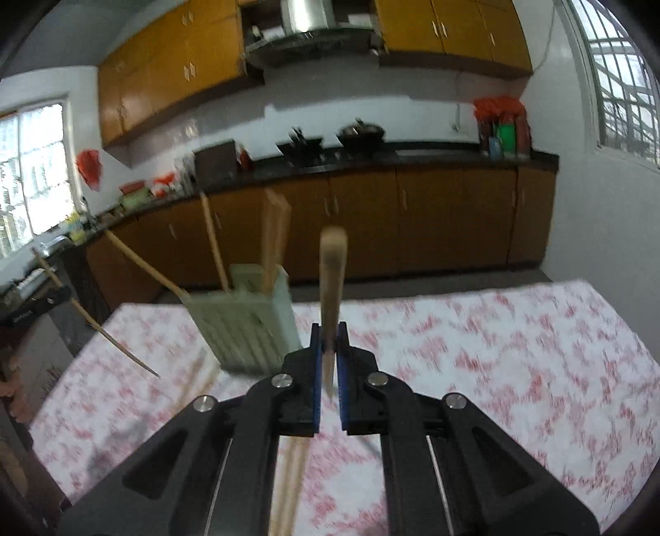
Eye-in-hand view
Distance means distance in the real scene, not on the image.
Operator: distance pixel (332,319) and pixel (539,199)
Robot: Just about 182 centimeters.
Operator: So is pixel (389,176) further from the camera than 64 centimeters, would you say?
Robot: yep
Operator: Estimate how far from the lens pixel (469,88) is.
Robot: Maybe 136 centimeters.
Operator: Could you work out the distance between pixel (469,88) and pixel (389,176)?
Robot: About 118 centimeters, straight-line.
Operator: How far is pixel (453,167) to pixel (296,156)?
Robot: About 94 centimeters.
